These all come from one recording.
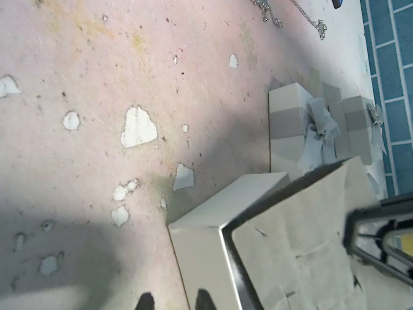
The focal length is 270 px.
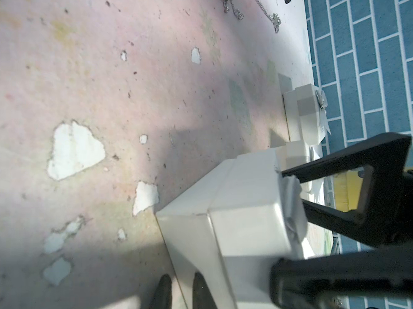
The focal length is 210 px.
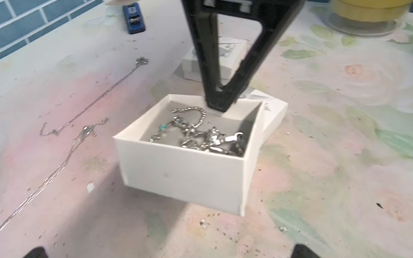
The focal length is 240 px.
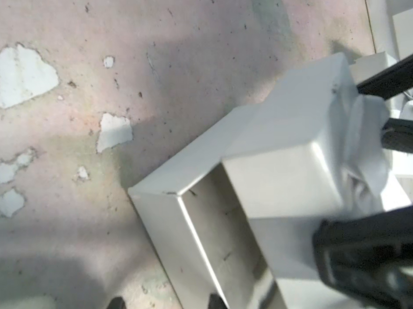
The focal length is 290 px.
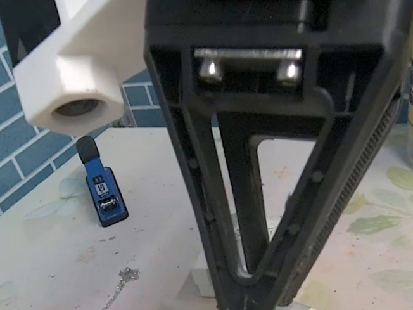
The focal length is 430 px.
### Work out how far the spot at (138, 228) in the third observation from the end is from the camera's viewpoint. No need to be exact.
I'd say 225 mm.

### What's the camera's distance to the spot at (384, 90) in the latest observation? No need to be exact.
It's about 107 mm away.

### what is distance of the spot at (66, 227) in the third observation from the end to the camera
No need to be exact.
Roughly 224 mm.

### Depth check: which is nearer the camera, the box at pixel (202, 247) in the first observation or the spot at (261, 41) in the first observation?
That's the box at pixel (202, 247) in the first observation.

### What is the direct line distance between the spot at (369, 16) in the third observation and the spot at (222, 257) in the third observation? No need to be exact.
It comes to 401 mm.

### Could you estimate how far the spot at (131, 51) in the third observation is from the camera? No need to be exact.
Somewhere near 422 mm.

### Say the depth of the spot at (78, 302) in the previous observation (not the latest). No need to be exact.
Roughly 95 mm from the viewpoint.

